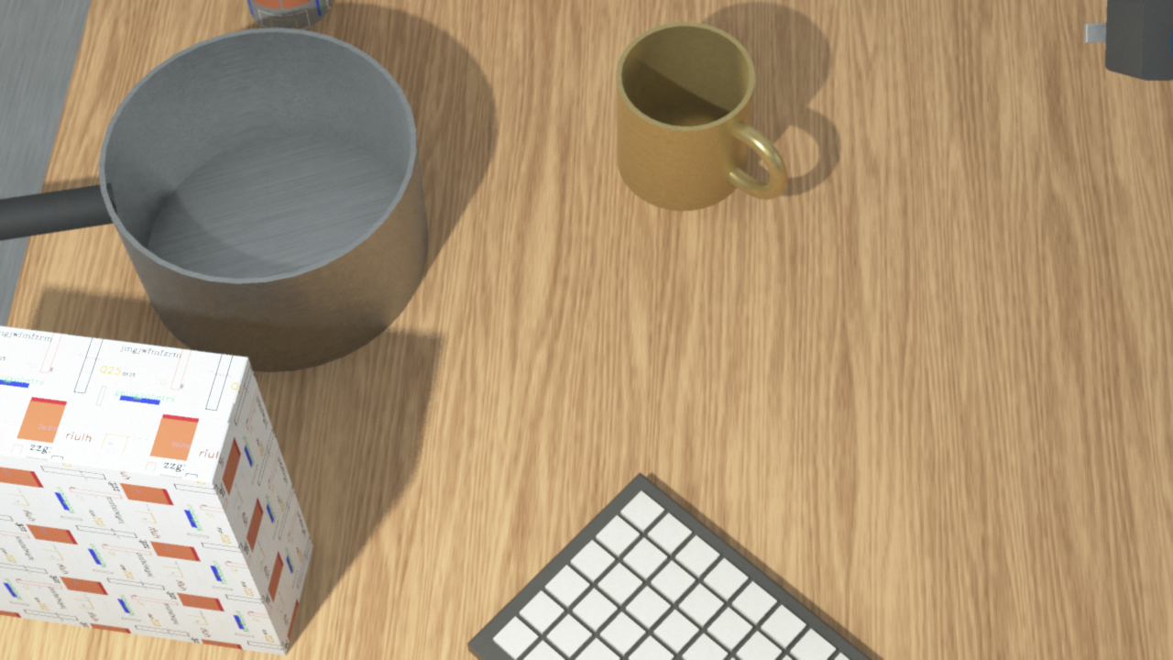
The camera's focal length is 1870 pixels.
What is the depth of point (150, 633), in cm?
95.5
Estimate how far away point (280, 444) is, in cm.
101.5
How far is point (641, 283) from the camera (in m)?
1.06
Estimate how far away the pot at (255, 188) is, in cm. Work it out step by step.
Actual size ≈ 19.0 cm
Endpoints: (116, 109), (419, 281)
Size in the image = √((419 - 116)² + (281 - 109)²) = 348 px
Depth = focal length × actual size / size in the image = 1870 × 19.0 / 348 = 102.1 cm
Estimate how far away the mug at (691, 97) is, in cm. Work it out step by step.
Actual size ≈ 10.6 cm
Endpoints: (681, 22), (707, 206)
Size in the image = √((707 - 681)² + (206 - 22)²) = 186 px
Depth = focal length × actual size / size in the image = 1870 × 10.6 / 186 = 106.6 cm
